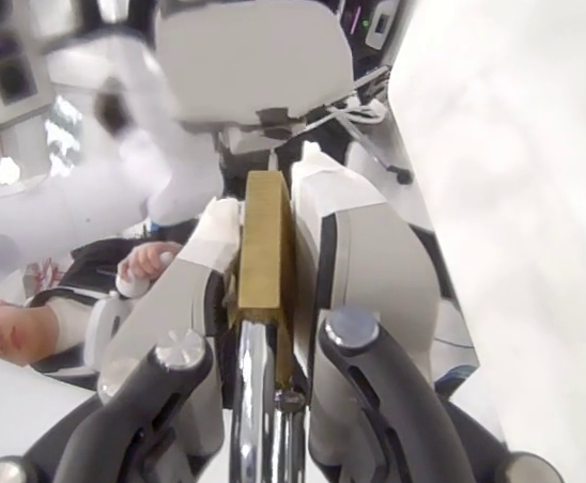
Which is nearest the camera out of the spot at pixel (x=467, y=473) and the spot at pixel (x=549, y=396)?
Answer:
The spot at pixel (x=467, y=473).
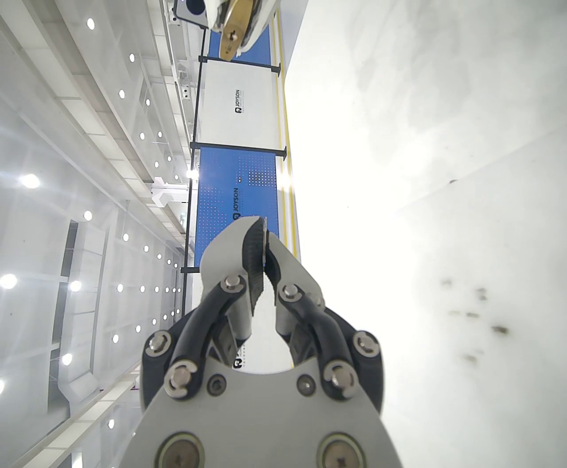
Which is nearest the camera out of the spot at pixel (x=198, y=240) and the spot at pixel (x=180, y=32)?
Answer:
The spot at pixel (x=198, y=240).
